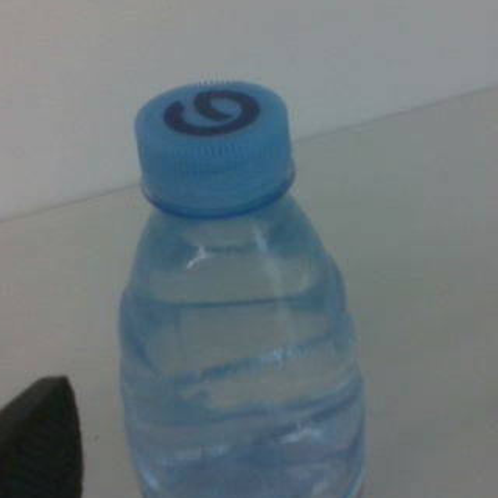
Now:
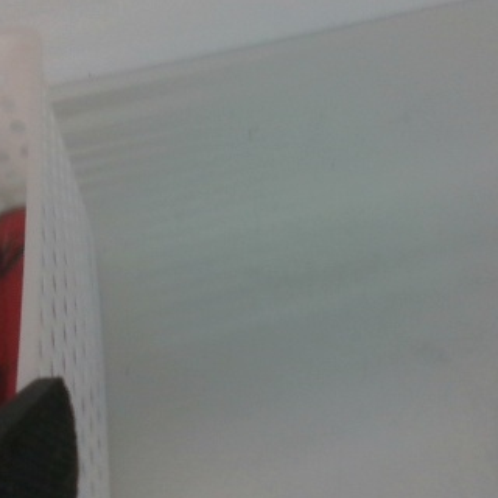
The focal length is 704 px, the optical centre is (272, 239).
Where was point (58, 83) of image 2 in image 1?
out of view
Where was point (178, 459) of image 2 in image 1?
out of view
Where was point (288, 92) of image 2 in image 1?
[41, 293]
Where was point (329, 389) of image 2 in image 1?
out of view
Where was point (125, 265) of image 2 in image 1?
out of view
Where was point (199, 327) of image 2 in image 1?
out of view
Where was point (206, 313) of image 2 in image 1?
out of view
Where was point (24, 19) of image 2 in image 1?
out of view
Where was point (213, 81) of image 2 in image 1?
out of view
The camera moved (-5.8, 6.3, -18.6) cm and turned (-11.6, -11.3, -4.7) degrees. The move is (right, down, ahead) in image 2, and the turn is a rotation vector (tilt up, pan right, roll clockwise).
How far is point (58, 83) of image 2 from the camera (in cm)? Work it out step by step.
In image 1: out of view, so can't triangulate
Depth by eye ≈ 60.6 cm
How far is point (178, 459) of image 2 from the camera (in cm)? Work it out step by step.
In image 1: out of view, so can't triangulate
Depth by eye ≈ 35.0 cm
